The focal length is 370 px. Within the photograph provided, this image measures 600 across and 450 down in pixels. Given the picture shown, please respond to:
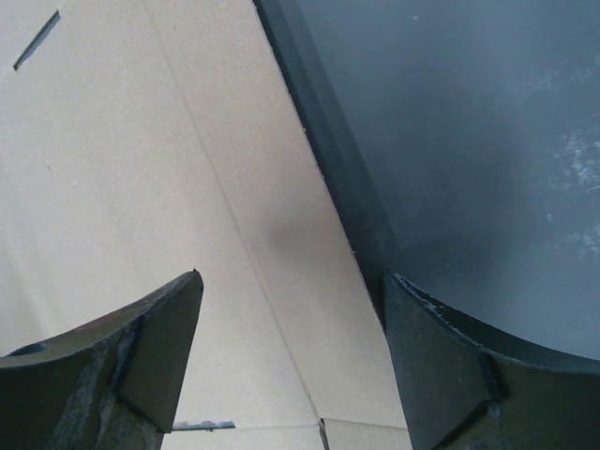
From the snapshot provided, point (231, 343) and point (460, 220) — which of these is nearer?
point (460, 220)

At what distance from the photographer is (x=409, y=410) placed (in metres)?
0.11

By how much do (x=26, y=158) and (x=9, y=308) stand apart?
0.14 m

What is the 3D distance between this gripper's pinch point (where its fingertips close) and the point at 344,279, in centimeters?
2.3

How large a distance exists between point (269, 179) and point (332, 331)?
0.07 meters

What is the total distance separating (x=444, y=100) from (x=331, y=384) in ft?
0.42

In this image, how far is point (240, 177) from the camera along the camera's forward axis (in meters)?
0.17

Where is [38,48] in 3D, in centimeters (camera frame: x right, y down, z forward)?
(-15.8, -10.9, 22.0)

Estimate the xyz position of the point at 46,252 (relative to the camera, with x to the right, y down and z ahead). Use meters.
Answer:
(-0.185, 0.018, 0.265)

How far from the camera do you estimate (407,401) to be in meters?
0.11

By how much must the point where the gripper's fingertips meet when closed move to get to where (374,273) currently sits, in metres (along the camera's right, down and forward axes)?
(0.034, -0.002, 0.002)

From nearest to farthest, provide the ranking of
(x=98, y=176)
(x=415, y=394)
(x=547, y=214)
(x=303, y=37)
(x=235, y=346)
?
(x=415, y=394)
(x=547, y=214)
(x=303, y=37)
(x=235, y=346)
(x=98, y=176)

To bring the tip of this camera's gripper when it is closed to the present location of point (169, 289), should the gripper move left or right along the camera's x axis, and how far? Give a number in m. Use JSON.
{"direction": "left", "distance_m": 0.039}

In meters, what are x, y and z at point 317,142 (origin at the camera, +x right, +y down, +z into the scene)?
(0.007, -0.035, 0.151)

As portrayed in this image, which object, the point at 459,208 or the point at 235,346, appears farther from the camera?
the point at 235,346

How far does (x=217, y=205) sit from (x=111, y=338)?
10.6 cm

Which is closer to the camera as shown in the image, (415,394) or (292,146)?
(415,394)

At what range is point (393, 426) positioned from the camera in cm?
16.3

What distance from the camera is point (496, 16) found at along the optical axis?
117 mm

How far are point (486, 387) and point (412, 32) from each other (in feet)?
0.39

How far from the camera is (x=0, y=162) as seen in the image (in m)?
0.27

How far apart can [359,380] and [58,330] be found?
0.24m

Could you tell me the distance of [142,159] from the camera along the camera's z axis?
0.643 feet

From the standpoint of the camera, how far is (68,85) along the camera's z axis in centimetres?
21.2

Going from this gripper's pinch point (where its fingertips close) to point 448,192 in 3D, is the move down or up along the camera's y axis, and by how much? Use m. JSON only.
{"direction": "up", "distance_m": 0.033}

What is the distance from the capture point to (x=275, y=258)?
0.17m

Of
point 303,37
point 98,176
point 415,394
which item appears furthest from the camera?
point 98,176
